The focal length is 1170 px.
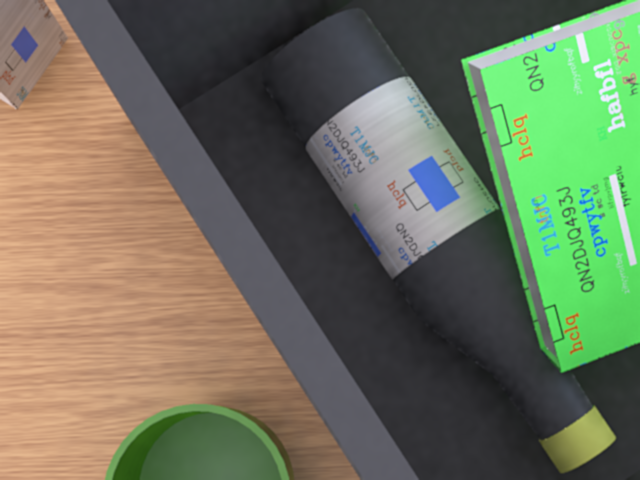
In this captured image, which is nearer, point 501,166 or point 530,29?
point 501,166

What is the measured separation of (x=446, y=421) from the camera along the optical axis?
56.9 centimetres

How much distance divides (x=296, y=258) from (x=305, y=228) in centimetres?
1.6

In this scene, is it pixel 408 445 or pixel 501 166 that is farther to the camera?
pixel 408 445

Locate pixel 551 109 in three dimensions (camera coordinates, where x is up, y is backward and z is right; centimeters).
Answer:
(5.2, -46.9, 9.3)

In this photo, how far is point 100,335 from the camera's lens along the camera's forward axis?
578mm

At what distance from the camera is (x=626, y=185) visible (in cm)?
48.5

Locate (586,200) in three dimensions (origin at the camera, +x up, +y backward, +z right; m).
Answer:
(0.016, -0.484, 0.110)

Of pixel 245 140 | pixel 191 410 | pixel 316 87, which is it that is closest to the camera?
pixel 191 410

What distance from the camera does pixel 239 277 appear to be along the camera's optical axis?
1.183ft

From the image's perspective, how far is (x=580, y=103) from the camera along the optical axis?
470mm

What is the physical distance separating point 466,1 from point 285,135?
11.6 cm

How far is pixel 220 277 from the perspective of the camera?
583mm

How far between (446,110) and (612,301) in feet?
0.47

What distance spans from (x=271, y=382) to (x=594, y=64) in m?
0.22

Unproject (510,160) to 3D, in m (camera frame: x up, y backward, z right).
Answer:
(0.032, -0.472, 0.077)

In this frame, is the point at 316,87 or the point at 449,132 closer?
the point at 316,87

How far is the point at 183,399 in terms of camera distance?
1.883 ft

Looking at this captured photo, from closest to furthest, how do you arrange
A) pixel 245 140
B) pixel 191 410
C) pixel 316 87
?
pixel 191 410
pixel 316 87
pixel 245 140

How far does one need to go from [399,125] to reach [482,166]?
2.95 inches

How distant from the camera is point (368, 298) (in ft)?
1.90

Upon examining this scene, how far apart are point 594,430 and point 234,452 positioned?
17.0cm

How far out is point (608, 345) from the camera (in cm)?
50.6
